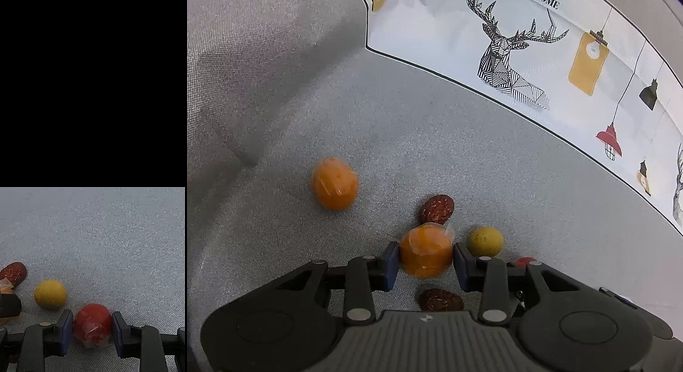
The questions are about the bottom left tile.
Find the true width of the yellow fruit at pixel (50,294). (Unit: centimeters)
3.0
